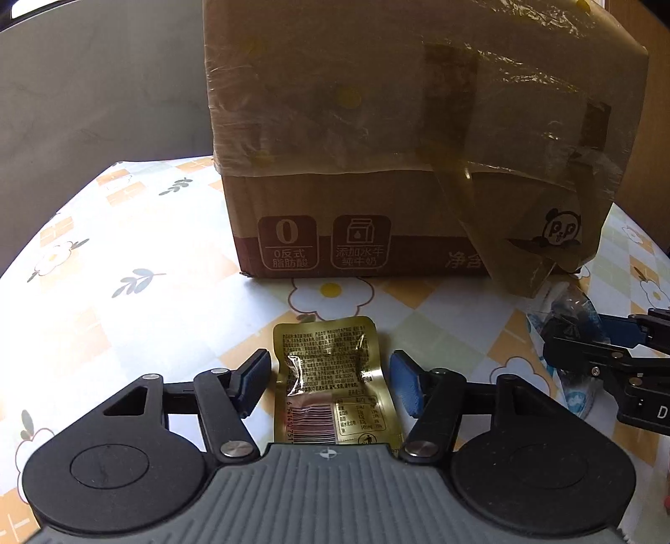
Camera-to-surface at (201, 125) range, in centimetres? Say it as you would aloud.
Ninety-nine centimetres

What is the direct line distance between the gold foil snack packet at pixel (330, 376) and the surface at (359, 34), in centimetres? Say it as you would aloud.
Sixteen centimetres

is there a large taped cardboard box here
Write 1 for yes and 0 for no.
1

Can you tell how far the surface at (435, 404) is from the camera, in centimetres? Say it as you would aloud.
Eight centimetres

